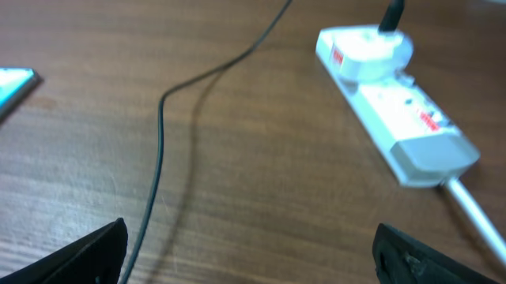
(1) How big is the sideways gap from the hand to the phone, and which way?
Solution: 24.6 cm to the left
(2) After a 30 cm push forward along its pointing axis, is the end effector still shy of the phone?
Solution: No
